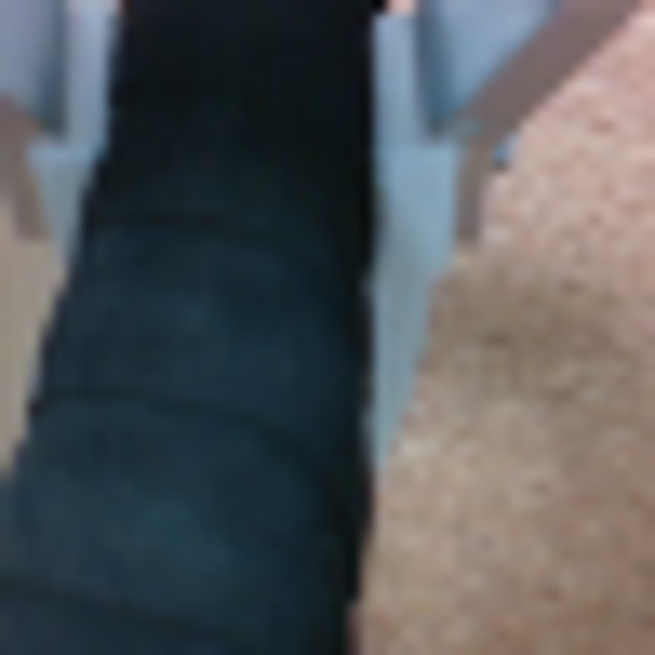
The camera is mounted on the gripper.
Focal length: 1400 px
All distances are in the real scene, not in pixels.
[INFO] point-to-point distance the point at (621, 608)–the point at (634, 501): 2.2 centimetres
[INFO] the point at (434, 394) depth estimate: 29.5 centimetres
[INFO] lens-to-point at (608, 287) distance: 30.1 centimetres
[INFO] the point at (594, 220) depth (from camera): 31.1 centimetres
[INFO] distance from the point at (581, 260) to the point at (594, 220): 1.1 centimetres
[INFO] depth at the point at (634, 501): 27.4 centimetres
